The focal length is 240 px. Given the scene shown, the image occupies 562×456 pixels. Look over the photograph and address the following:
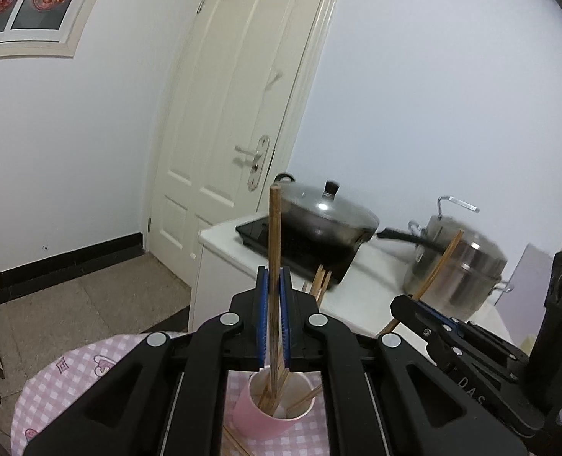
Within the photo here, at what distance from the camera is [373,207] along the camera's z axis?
826mm

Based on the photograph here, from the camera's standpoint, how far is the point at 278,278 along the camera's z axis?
0.121m

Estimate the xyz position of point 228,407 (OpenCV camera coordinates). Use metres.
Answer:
(-0.073, 0.263, 0.264)

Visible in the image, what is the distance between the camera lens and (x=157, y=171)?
1360 mm

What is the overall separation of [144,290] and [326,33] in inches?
65.09

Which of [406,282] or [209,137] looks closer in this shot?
[406,282]

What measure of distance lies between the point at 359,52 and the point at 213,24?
0.879 metres

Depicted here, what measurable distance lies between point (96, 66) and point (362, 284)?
156.3 cm

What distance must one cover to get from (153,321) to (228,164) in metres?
0.922

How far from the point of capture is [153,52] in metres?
0.981

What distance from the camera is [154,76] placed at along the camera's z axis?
108.6 cm

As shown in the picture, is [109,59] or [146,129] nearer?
[109,59]

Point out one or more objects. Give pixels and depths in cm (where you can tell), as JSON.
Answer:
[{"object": "pink checked tablecloth", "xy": [66, 377]}, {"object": "pink cup", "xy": [261, 419]}, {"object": "steel pot", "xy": [460, 274], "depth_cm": 42.1}, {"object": "single wooden chopstick", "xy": [274, 243], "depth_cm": 12.2}]

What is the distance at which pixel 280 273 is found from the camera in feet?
0.384

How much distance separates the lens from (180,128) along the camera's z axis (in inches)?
46.96

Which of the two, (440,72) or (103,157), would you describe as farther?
(103,157)

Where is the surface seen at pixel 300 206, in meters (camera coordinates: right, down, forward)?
(0.045, -0.050, 0.538)

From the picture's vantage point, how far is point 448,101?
602 mm
